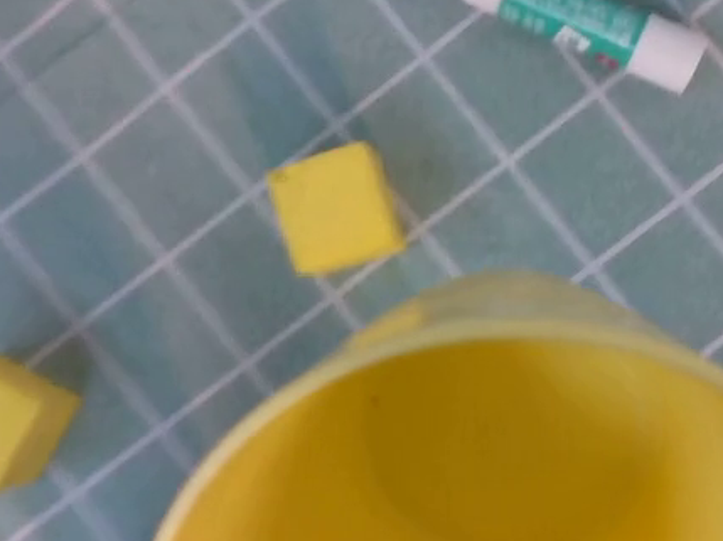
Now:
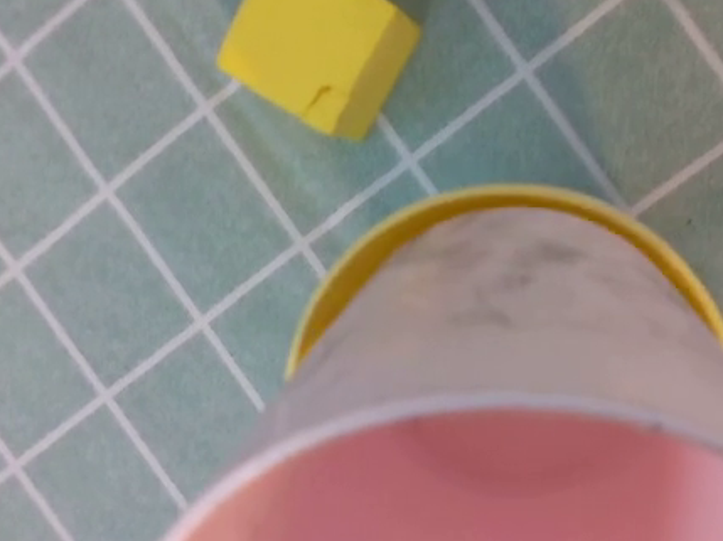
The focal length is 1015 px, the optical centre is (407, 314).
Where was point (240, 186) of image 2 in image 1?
out of view
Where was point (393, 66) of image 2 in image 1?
[53, 432]
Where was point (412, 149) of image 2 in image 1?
[73, 489]
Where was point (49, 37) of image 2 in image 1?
out of view
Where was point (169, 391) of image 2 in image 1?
out of view
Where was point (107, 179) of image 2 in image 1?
out of view
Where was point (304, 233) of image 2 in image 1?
out of view
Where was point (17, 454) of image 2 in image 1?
out of view
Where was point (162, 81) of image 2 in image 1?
out of view
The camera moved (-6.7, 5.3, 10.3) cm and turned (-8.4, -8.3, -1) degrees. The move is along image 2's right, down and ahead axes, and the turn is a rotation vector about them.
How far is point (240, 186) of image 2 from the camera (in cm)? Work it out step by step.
Same point in image 1: out of view, so can't triangulate
Depth by eye ~ 29.9 cm
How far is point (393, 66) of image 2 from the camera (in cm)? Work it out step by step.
Same point in image 1: (53, 432)
Lens distortion: small
Corrected for the turn = (53, 432) rotated by (8.4, 8.3, 1) degrees = (212, 276)
Parallax in y = 276 - 66 = 210 px
Pixels from centre = 276 - 314 = -38 px
Depth = (focal length * move down - pixels from centre * move ahead) / parallax = (1015 * 5.3 - (-38) * 10.3) / 210 = (5379.5 - (-391.4)) / 210 = 5770.9 / 210 = 27.5 cm
